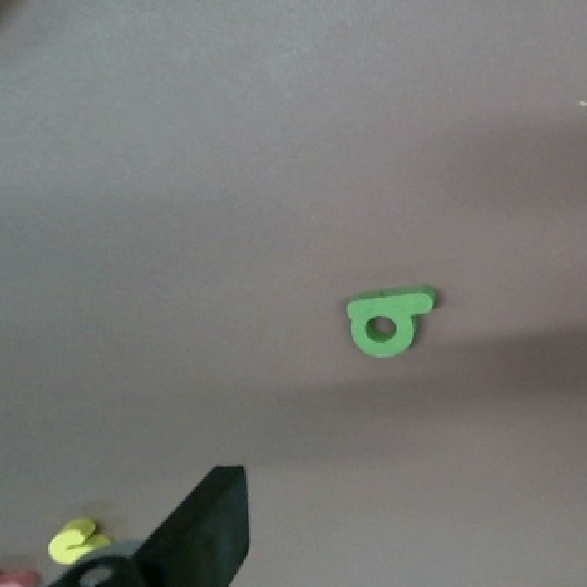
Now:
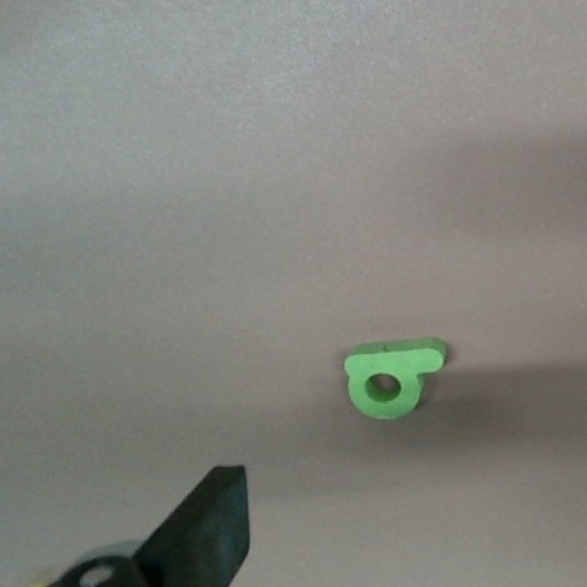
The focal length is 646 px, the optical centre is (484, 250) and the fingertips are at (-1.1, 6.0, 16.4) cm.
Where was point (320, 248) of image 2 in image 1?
[322, 208]
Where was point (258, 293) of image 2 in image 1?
[268, 249]
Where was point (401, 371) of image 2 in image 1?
[396, 314]
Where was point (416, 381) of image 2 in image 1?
[410, 322]
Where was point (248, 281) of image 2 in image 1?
[259, 239]
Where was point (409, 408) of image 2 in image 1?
[405, 346]
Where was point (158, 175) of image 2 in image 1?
[177, 147]
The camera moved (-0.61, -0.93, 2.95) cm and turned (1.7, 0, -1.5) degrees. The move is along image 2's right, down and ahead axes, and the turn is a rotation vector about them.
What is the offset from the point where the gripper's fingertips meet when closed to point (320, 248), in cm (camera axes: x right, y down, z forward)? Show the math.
Same point in image 1: (322, 208)
Lens distortion: small
Without the rotation = (322, 208) rotated by (-1.7, 0, 1.5) degrees = (323, 223)
Shift in y = 223 - 248 = -25 px
Pixels from centre = 223 - 250 = -27 px
Depth = (focal length * move down - pixels from centre * move ahead) / shift = (646 * (-0.93) - (-27) * 2.95) / (-25) = (-600.78 - (-79.65)) / (-25) = -521.13 / (-25) = 20.8 cm
Right of the camera = (x - centre x) * depth / focal length = (320 - 484) * 20.8 / 646 = -5.3 cm
Down from the camera = (y - centre y) * depth / focal length = (248 - 250) * 20.8 / 646 = -0.1 cm
From the fingertips = (right, down, depth) - fingertips = (-5.3, -0.1, 20.8) - (-1.1, 6.0, 16.4) = (-4.2, -6.1, 4.4) cm
Between the fingers? no
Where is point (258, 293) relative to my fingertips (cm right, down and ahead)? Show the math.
Same point in image 1: (268, 249)
Lens distortion: small
Without the rotation = (268, 249) rotated by (-1.7, 0, 1.5) degrees = (268, 263)
Shift in y = 263 - 293 = -30 px
Pixels from centre = 263 - 250 = 13 px
Depth = (focal length * move down - pixels from centre * move ahead) / shift = (646 * (-0.93) - 13 * 2.95) / (-30) = (-600.78 - 38.35) / (-30) = -639.13 / (-30) = 21.3 cm
Right of the camera = (x - centre x) * depth / focal length = (258 - 484) * 21.3 / 646 = -7.5 cm
Down from the camera = (y - centre y) * depth / focal length = (293 - 250) * 21.3 / 646 = 1.4 cm
From the fingertips = (right, down, depth) - fingertips = (-7.5, 1.4, 21.3) - (-1.1, 6.0, 16.4) = (-6.4, -4.6, 4.9) cm
Between the fingers? no
